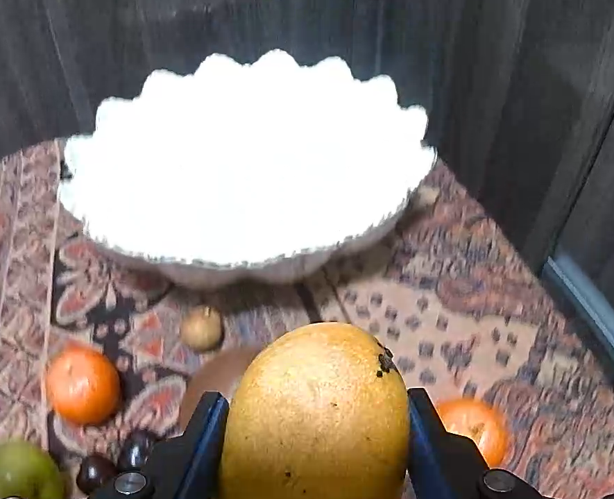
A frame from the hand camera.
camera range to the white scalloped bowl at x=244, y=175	36.5 centimetres
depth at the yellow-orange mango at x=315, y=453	8.6 centimetres
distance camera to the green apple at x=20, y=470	15.8 centimetres
